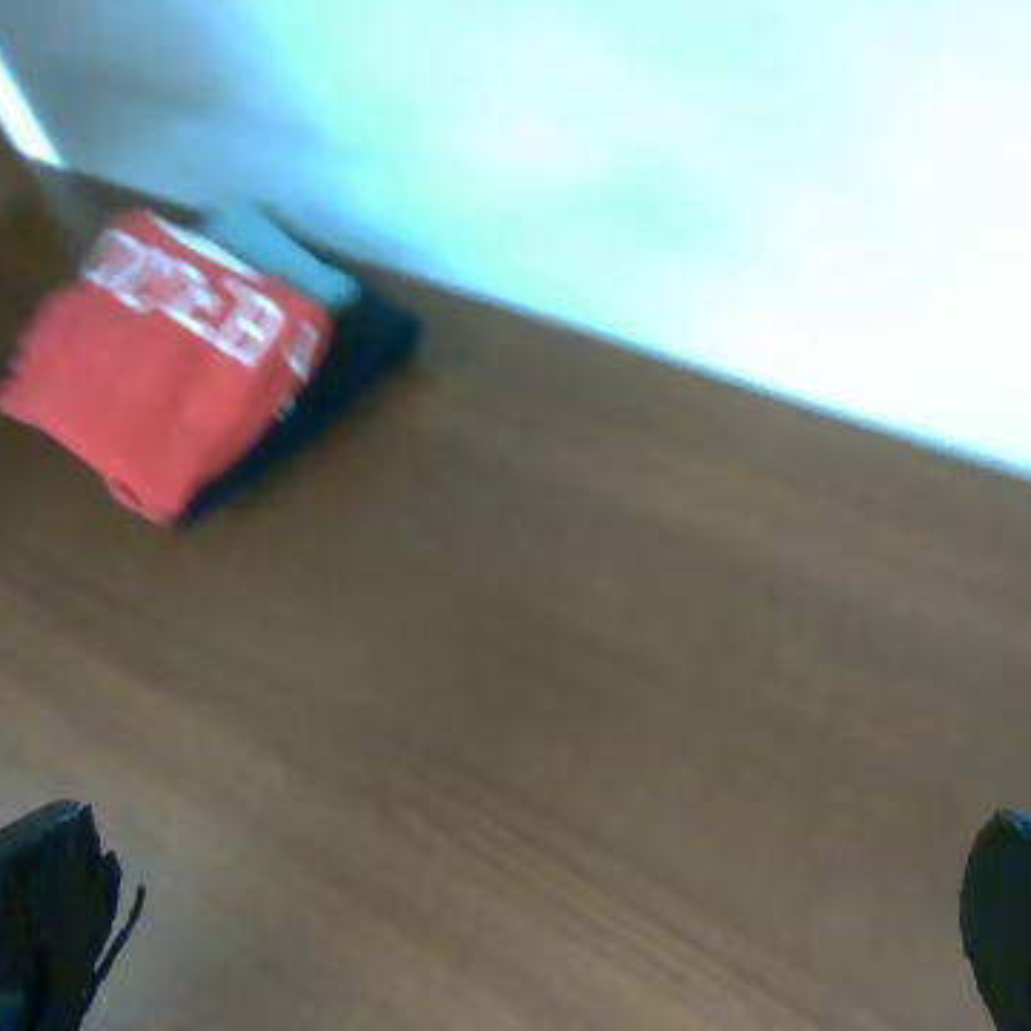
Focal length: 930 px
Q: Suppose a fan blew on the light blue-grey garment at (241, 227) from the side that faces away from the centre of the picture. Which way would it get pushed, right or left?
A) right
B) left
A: A
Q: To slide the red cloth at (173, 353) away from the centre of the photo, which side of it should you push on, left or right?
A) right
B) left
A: A
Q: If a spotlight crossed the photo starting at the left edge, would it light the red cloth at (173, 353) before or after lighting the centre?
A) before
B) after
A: A
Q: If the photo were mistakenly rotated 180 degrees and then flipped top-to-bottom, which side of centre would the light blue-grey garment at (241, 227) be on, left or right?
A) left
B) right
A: B
